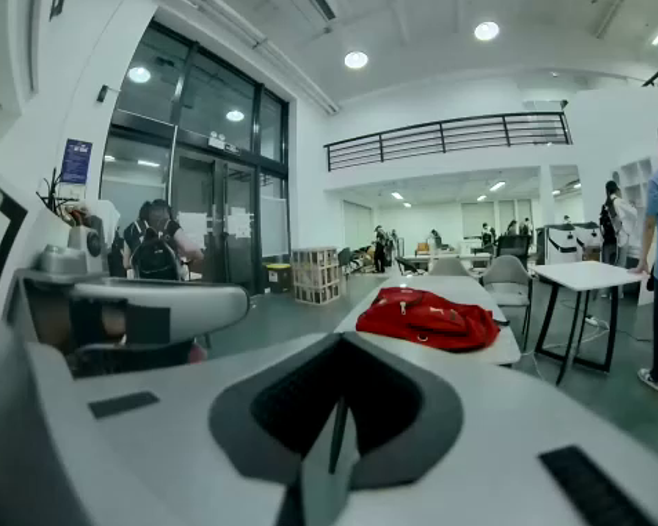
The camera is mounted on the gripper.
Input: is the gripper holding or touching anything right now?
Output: No, it doesn't appear to be holding or touching anything.
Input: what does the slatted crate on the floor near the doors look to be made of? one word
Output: Wood
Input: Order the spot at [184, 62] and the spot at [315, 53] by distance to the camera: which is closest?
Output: spot at [184, 62]
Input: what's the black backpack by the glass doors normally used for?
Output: It's used for carrying personal belongings on your back.
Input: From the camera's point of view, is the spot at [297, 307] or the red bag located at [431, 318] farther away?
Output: spot at [297, 307]
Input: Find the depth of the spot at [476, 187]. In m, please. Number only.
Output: 4.29
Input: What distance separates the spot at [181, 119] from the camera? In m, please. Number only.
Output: 2.37
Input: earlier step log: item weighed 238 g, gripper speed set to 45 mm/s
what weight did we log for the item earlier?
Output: 238 g
